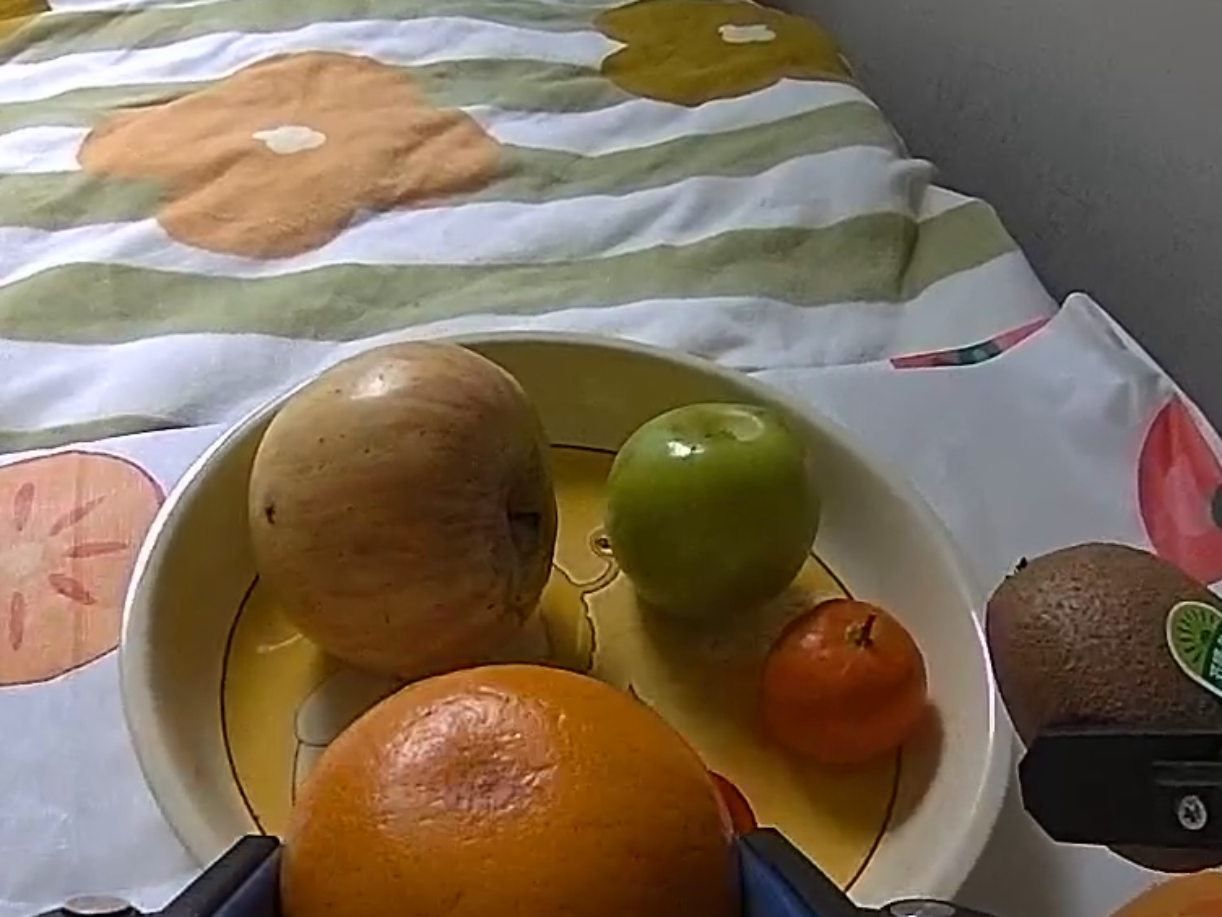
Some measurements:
the flowered quilt at 23,187 depth estimate (inches) = 29
estimated width of the green apple at 709,495 (inches) = 2
